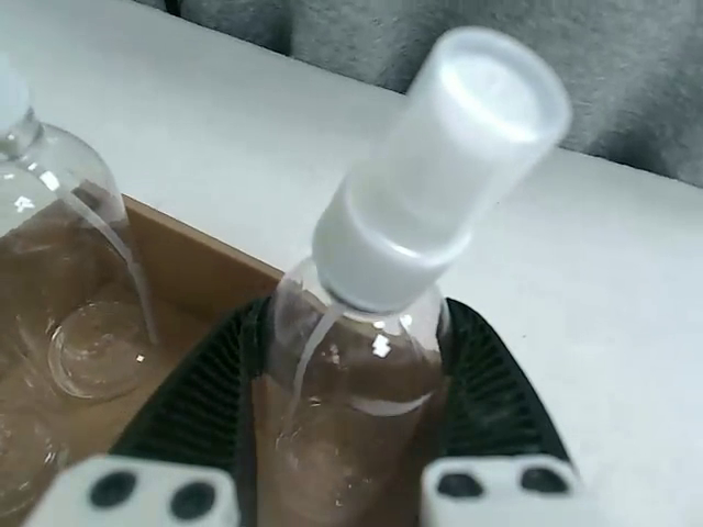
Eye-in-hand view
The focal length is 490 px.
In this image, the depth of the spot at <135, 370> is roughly 20.3 centimeters.
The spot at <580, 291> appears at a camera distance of 25.3 centimeters.
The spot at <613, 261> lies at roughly 27.0 centimeters from the camera.
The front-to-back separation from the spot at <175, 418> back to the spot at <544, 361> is 13.5 centimeters.
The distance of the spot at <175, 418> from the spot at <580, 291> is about 21.9 centimeters.
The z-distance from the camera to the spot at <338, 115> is 31.7 centimeters.
